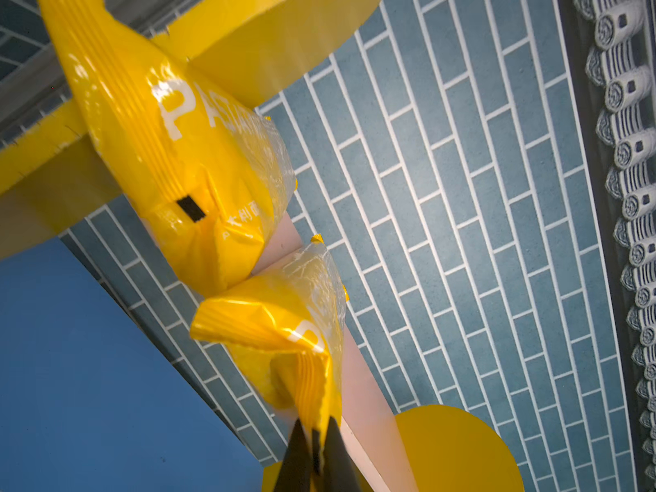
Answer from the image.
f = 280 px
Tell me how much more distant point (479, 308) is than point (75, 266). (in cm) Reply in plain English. The additional distance from the camera to point (479, 308), beyond point (75, 266), is 17.1 centimeters.
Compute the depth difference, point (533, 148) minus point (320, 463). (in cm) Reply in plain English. Relative to the camera, point (533, 148) is deeper than point (320, 463) by 36.6 centimeters.
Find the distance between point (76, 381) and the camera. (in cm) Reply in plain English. From the viewpoint of this photo, point (76, 381) is 26.8 centimeters away.
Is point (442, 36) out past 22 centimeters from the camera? yes
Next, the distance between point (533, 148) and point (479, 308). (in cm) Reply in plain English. The vector from point (533, 148) to point (479, 308) has a length of 24.8 centimeters.
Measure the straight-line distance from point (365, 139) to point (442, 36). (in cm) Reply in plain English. In the real scene, point (365, 139) and point (442, 36) are separated by 15.2 centimeters, point to point.
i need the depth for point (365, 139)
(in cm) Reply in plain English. The estimated depth of point (365, 139) from the camera is 42.5 centimeters.
